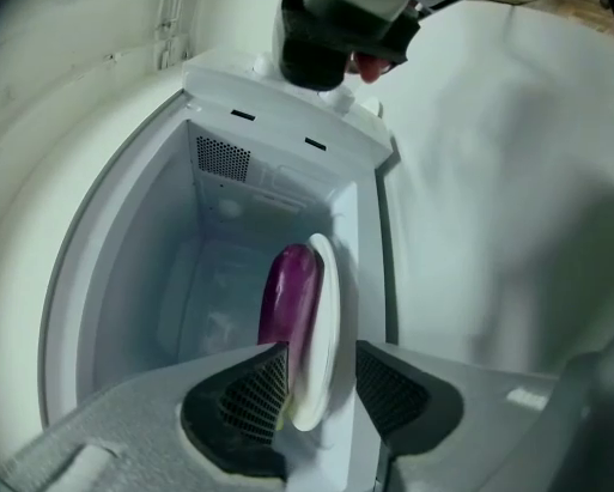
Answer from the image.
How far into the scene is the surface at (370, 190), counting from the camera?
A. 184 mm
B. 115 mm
A.
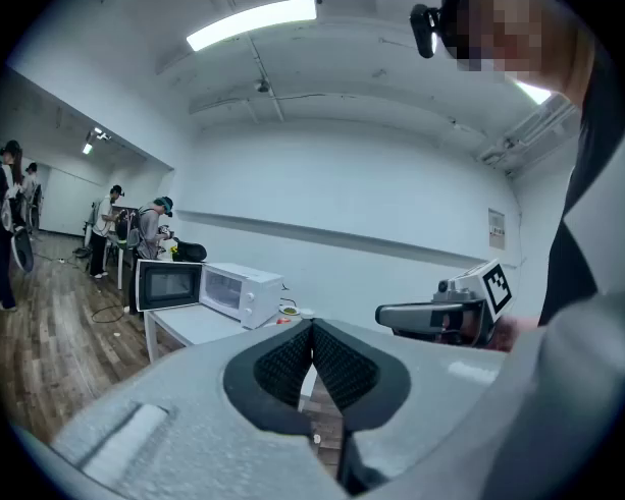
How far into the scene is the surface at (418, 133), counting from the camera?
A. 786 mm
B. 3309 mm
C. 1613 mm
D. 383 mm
C.
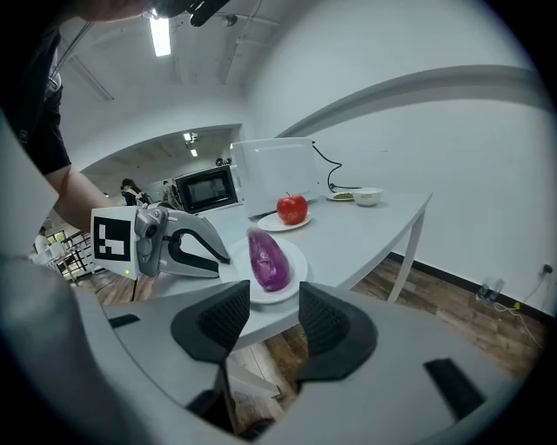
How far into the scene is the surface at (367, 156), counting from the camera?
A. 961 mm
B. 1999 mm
A.
